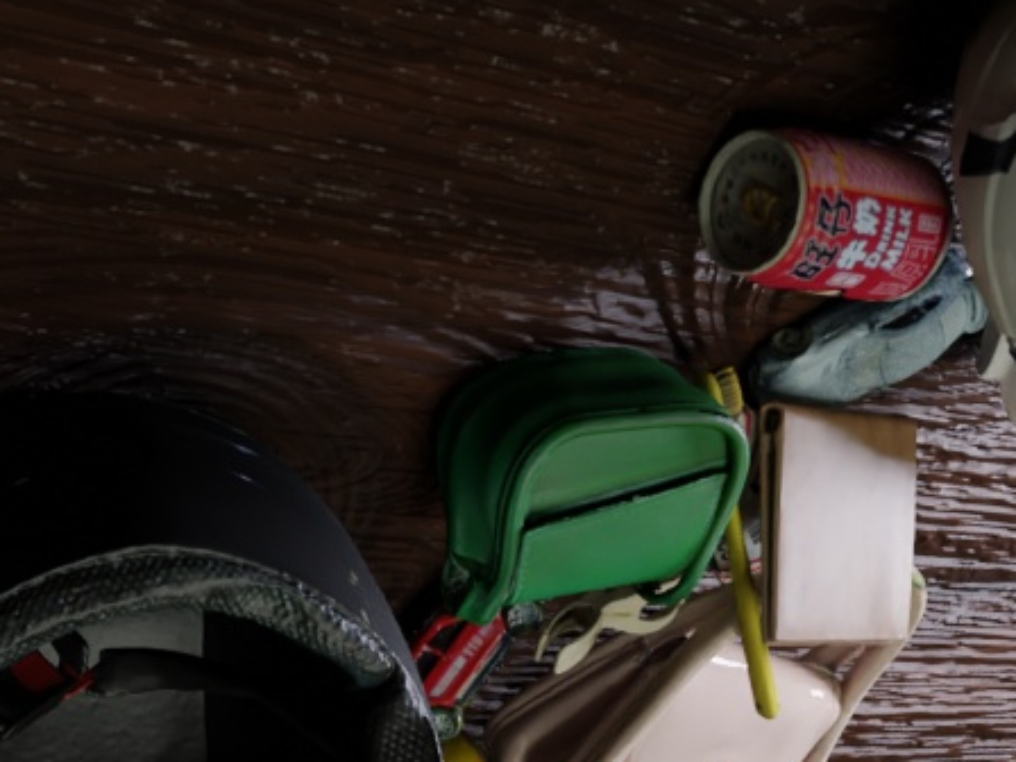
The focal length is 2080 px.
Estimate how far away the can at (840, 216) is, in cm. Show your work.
Opposite edges: (699, 193), (948, 239)
Actual size ≈ 10.8 cm
Apparent size = √((948 − 699)² + (239 − 193)²) = 253 px
Distance = focal length × actual size ÷ apparent size = 2080 × 10.8 ÷ 253 = 88.8 cm
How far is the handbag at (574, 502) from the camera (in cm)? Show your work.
Opposite edges: (439, 472), (747, 472)
Actual size ≈ 13.8 cm
Apparent size = 747 − 439 = 308 px
Distance = focal length × actual size ÷ apparent size = 2080 × 13.8 ÷ 308 = 93.2 cm
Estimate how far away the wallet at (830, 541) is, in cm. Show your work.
Opposite edges: (839, 410), (839, 643)
Actual size ≈ 11.2 cm
Apparent size = 643 − 410 = 233 px
Distance = focal length × actual size ÷ apparent size = 2080 × 11.2 ÷ 233 = 100.0 cm
